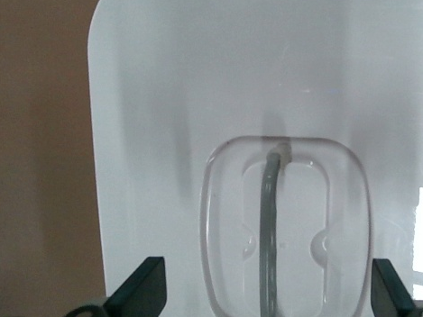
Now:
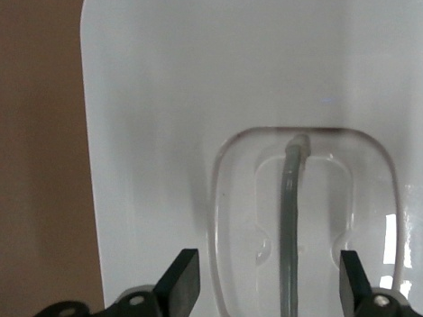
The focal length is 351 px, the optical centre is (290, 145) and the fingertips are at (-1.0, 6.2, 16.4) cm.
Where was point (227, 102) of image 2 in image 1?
[218, 113]
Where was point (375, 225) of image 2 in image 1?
[349, 225]
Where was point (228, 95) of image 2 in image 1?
[219, 106]
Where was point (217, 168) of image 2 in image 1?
[209, 172]
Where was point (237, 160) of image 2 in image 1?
[227, 165]
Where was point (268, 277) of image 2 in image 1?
[253, 270]
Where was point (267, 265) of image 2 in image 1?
[252, 259]
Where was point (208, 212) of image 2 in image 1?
[201, 211]
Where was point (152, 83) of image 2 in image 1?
[151, 93]
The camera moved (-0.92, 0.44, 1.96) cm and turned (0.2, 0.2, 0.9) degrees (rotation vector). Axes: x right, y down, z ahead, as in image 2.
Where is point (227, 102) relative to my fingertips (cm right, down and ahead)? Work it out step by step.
In image 1: (218, 113)
Lens distortion: small
Corrected for the turn = (218, 113) rotated by (-0.2, -0.2, -0.9) degrees = (216, 115)
Shift in y = 115 - 102 = 13 px
Pixels from centre = 115 - 145 = -30 px
Depth = (focal length · move down - pixels from centre · move ahead) / shift = (351 · 0.44 - (-30) · 1.96) / 13 = (154.44 - (-58.8)) / 13 = 213.24 / 13 = 16.4 cm
Right of the camera = (x - centre x) · depth / focal length = (227 - 290) · 16.4 / 351 = -2.9 cm
Down from the camera = (y - centre y) · depth / focal length = (102 - 145) · 16.4 / 351 = -2.0 cm
From the fingertips = (right, down, depth) - fingertips = (-2.9, -2.0, 16.4) - (-1.0, 6.2, 16.4) = (-1.9, -8.2, 0.0) cm
Between the fingers? no
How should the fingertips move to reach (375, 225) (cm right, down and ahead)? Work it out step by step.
In image 1: (349, 225)
Lens distortion: small
Corrected for the turn = (349, 225) rotated by (-0.2, -0.2, -0.9) degrees = (349, 225)
Shift in x = 349 - 375 = -26 px
Pixels from centre = 349 - 290 = 59 px
Depth = (focal length · move right - pixels from centre · move ahead) / shift = (351 · (-0.92) - 59 · 1.96) / (-26) = (-322.92 - 115.64) / (-26) = -438.56 / (-26) = 16.9 cm
Right of the camera = (x - centre x) · depth / focal length = (375 - 290) · 16.9 / 351 = 4.1 cm
Down from the camera = (y - centre y) · depth / focal length = (225 - 145) · 16.9 / 351 = 3.9 cm
From the fingertips = (right, down, depth) - fingertips = (4.1, 3.9, 16.9) - (-1.0, 6.2, 16.4) = (5.1, -2.3, 0.5) cm
Between the fingers? no
